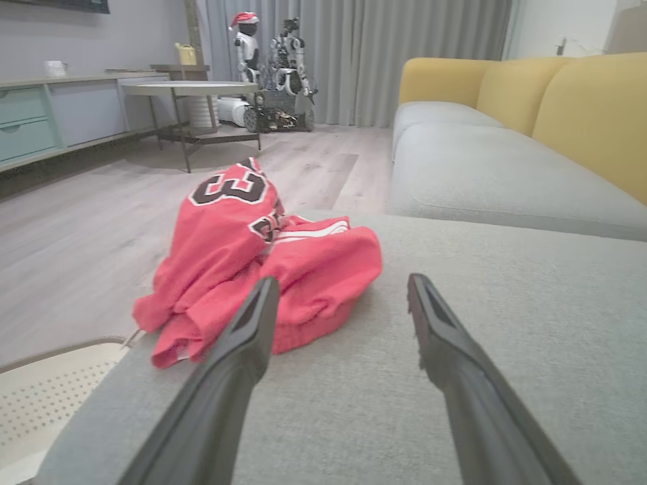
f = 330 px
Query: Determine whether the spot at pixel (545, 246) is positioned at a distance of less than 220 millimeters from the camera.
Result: No
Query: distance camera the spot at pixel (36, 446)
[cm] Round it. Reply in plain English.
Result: The range from the camera to the spot at pixel (36, 446) is 57 centimeters.
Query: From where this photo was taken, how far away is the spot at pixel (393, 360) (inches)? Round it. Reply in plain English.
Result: From the lens, the spot at pixel (393, 360) is about 10 inches away.
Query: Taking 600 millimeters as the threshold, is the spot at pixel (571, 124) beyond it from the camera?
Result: Yes
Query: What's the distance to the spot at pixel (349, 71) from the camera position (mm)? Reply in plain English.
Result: In camera coordinates, the spot at pixel (349, 71) has a depth of 3536 millimeters.
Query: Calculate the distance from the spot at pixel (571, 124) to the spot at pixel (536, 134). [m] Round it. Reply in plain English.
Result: The real-world distance between the spot at pixel (571, 124) and the spot at pixel (536, 134) is approximately 0.30 meters.
